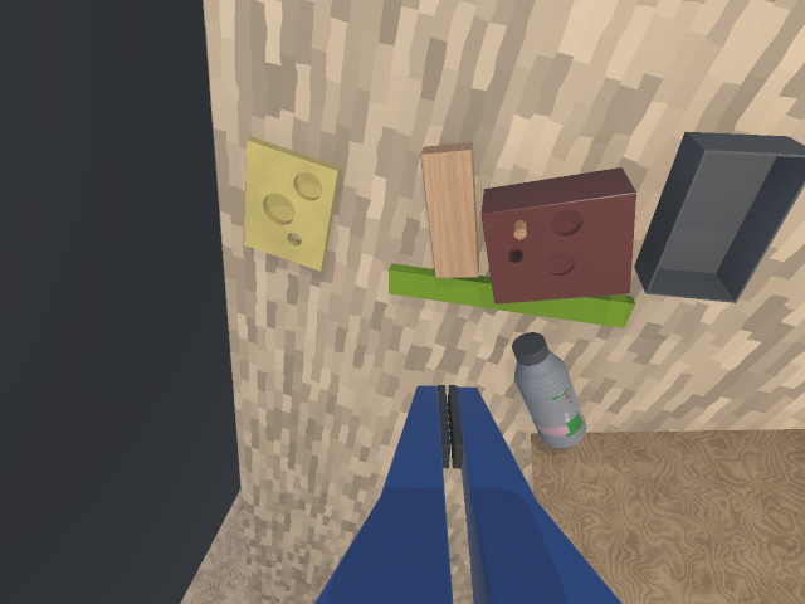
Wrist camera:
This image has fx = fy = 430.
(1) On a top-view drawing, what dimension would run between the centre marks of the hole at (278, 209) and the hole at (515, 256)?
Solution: Around 20.0 cm.
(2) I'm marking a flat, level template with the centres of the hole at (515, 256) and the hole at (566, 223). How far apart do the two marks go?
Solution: Around 4.1 cm.
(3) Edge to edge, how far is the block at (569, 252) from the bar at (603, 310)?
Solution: Around 0.4 cm.
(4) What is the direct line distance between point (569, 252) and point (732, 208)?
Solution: Around 12.2 cm.
